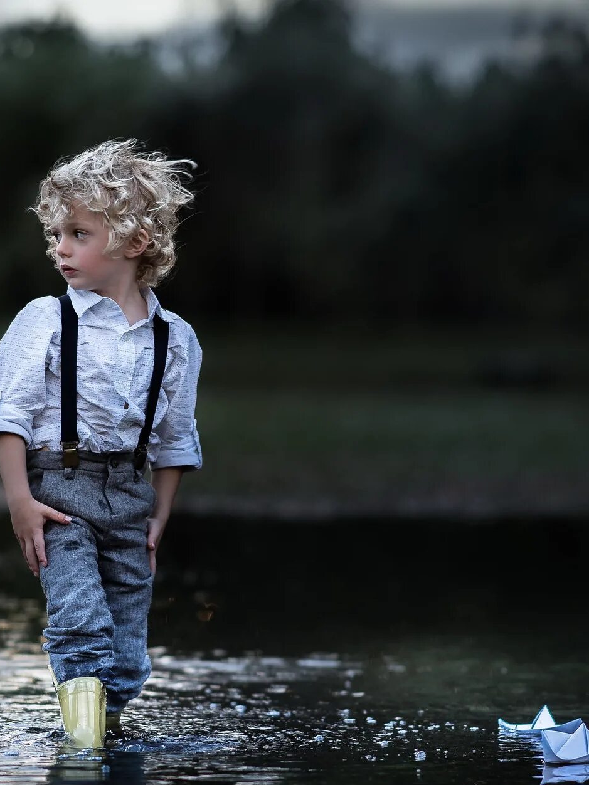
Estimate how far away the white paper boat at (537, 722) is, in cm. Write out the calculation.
Edges: (497, 722), (580, 718)
Physical size ≈ 21.8 cm
Apparent size = √((580 − 497)² + (722 − 718)²) = 83 px
Focal length ≈ 3430 px
Distance = focal length × physical size / apparent size = 3430 × 21.8 / 83 = 900.9 cm
